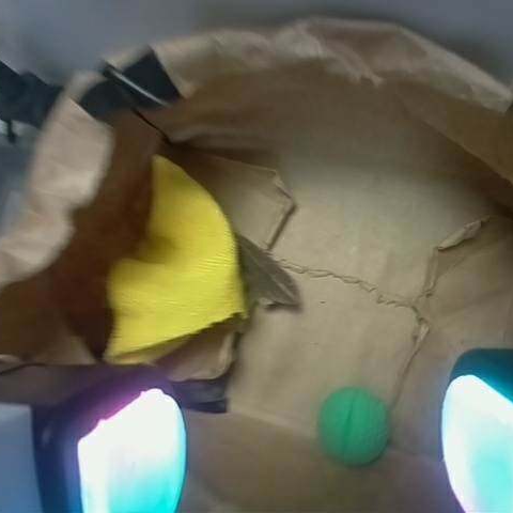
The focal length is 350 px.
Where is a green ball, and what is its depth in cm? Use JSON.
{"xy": [355, 425], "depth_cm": 18.0}
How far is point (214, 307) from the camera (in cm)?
18.7
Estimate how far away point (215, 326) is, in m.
0.212
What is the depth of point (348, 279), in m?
0.227
